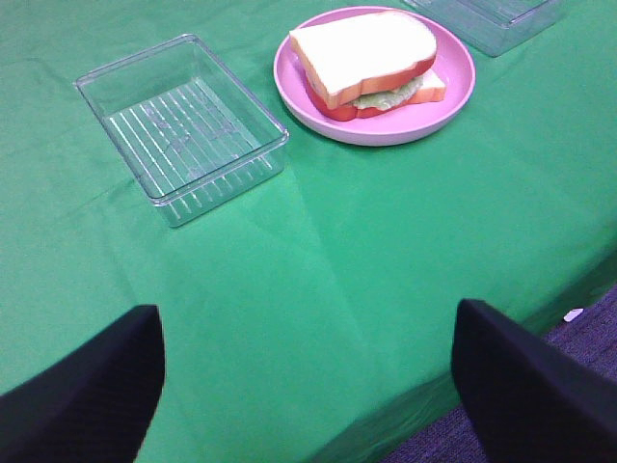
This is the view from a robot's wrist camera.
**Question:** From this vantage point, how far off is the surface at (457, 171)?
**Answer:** 45.7 cm

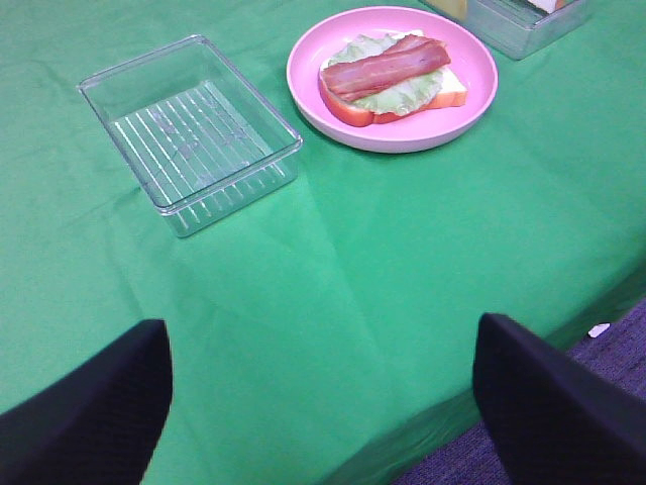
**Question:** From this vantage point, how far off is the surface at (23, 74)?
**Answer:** 55.6 cm

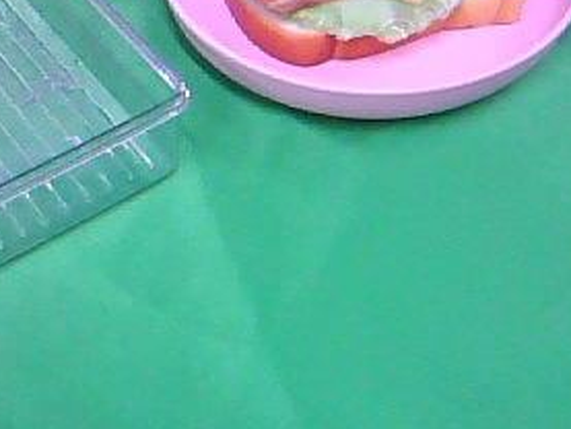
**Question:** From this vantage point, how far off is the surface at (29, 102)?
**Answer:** 48.4 cm

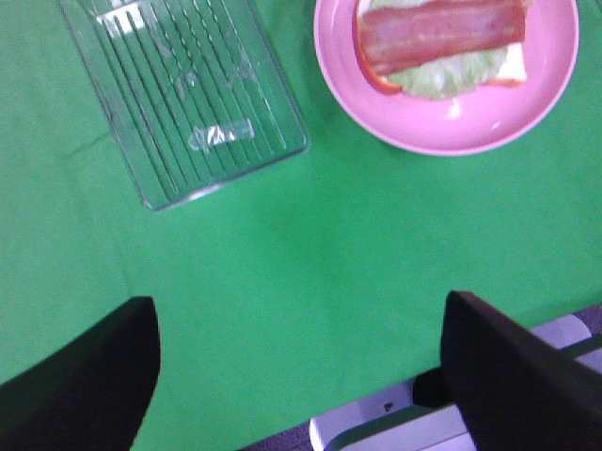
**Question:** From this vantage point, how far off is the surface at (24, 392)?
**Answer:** 7.5 cm

